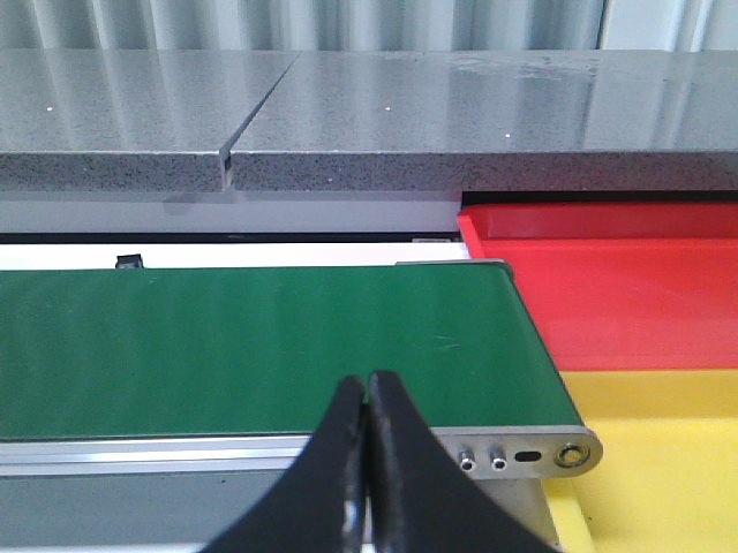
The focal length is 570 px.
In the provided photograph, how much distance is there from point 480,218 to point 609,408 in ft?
0.807

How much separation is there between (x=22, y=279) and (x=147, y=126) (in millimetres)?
271

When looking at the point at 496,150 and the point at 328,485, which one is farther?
the point at 496,150

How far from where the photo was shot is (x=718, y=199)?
543 mm

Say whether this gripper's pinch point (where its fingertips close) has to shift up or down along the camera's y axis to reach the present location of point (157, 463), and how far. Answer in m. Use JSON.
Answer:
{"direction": "down", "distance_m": 0.056}

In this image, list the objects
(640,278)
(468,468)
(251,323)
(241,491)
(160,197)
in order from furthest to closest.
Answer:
(160,197)
(640,278)
(251,323)
(241,491)
(468,468)

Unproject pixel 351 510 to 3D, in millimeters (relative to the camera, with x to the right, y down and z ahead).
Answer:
(-2, 30, 70)

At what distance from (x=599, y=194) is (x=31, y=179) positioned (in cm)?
53.0

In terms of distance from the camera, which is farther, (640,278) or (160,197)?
(160,197)

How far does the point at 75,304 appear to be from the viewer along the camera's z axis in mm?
337

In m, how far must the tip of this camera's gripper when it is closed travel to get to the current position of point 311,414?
0.151

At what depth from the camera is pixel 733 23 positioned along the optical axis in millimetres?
1038

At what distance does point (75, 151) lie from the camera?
0.515 metres

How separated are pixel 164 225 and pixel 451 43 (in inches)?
28.36

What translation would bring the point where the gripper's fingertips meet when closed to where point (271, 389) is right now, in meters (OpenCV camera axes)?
(-0.048, 0.029, 0.157)

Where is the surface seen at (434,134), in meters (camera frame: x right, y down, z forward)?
(0.068, -0.128, 0.561)

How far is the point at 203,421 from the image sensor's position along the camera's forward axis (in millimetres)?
256

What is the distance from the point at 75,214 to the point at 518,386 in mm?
466

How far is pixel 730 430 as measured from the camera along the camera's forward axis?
1.116ft

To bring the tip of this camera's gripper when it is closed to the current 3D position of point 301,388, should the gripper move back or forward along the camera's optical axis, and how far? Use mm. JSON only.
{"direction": "forward", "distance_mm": 158}

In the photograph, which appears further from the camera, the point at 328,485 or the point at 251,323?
the point at 251,323

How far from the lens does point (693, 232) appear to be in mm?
556

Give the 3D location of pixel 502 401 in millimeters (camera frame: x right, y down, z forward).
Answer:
(64, 65, 267)

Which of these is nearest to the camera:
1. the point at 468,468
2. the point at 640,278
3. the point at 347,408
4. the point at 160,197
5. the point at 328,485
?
the point at 328,485

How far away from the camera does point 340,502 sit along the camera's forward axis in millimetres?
71

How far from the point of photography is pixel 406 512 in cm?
6.9

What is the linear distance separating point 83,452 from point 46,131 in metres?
0.428
